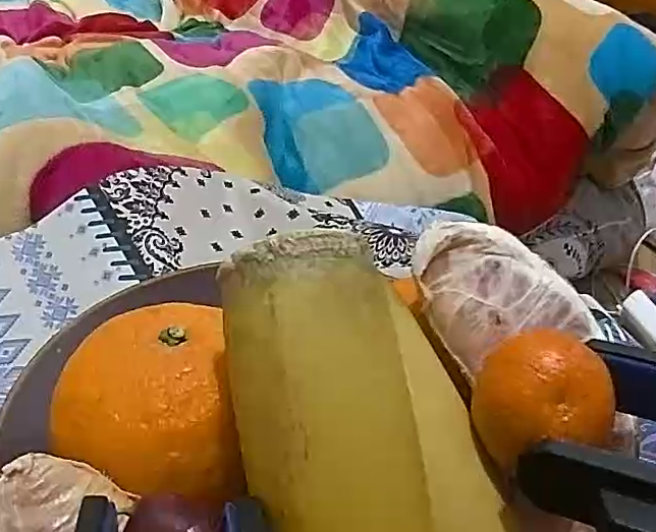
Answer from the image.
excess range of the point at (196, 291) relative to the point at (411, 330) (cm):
6.9
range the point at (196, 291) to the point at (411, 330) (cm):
10.0
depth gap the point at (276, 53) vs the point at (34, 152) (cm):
25.9
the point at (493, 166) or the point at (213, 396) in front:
point at (213, 396)
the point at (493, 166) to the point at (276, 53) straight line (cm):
23.1
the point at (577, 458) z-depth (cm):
12.2
